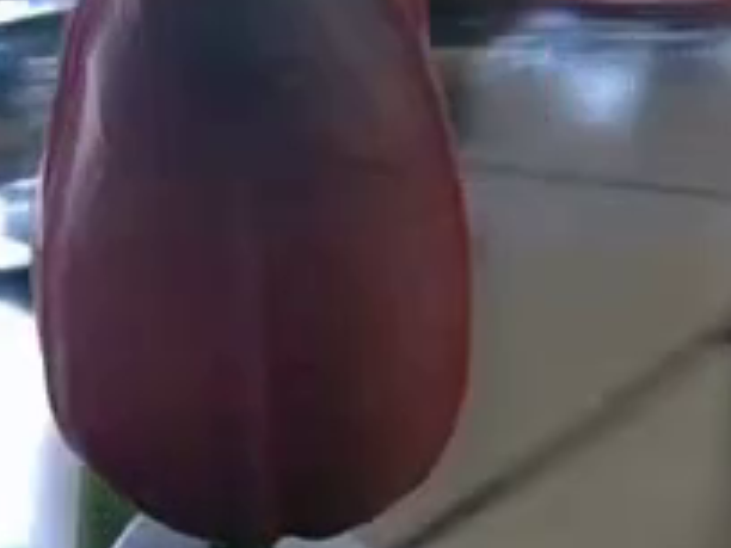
What's the length of the vector from the dark magenta tulip at 252,259 to point 610,463? Measure in feet. Digits only. 9.5
Compute the depth of point 636,191 in camera coordinates. Measure in feet. Digits only. 16.6
how far away is point 610,463 from the camera in this shot
Measure in feet. Digits only. 9.4
Which of these is closer to the viewer: the dark magenta tulip at 252,259 or point 646,406? dark magenta tulip at 252,259
